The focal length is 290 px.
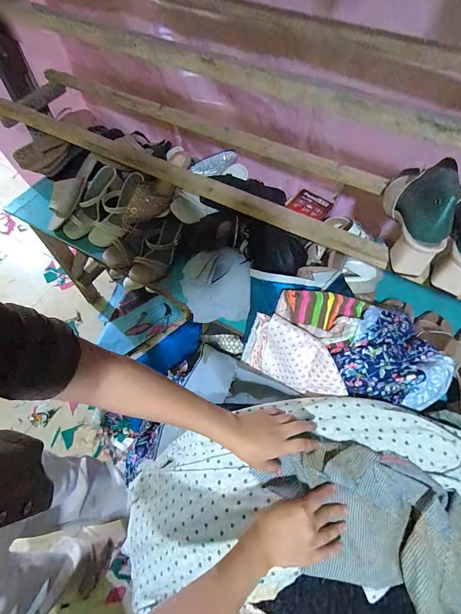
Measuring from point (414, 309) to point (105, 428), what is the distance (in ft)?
3.680

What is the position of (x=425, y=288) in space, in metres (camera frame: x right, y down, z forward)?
(0.485, -0.046, 0.723)

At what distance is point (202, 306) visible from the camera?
2.239 ft

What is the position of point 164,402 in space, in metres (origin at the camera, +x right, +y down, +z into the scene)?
(-0.085, 0.123, 0.374)

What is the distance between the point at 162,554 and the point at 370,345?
0.519m

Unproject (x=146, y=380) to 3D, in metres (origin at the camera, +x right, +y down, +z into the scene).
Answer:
(-0.106, 0.093, 0.366)

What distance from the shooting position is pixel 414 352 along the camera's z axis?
535 mm

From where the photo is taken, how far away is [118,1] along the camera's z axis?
584 mm

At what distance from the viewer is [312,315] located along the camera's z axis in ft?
1.798

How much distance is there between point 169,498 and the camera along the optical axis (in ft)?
1.771

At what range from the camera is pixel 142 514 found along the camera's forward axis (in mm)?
584

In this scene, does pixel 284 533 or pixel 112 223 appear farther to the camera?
pixel 112 223

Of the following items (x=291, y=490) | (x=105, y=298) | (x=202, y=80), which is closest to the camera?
(x=291, y=490)

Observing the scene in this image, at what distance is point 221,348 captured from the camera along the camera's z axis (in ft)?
2.473

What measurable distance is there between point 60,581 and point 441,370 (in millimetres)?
1073

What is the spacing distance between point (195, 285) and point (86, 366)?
1.247 ft

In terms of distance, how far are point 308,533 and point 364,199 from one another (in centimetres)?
80.2

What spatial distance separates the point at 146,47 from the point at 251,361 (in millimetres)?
575

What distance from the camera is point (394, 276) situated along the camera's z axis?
736 millimetres

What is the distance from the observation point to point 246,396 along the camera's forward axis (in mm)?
615

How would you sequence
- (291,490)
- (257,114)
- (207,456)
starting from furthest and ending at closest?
(257,114)
(207,456)
(291,490)

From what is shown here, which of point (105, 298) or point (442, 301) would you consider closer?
point (442, 301)

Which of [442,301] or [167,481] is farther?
[442,301]
